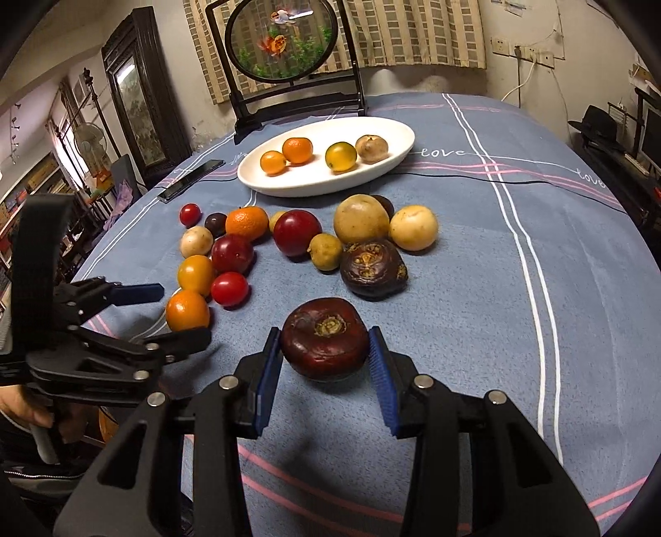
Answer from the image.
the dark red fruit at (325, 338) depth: 107 millimeters
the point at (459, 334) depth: 137 millimeters
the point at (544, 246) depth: 159 millimeters
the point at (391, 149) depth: 318 millimeters
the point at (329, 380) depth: 107 millimeters
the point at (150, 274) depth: 261 millimeters
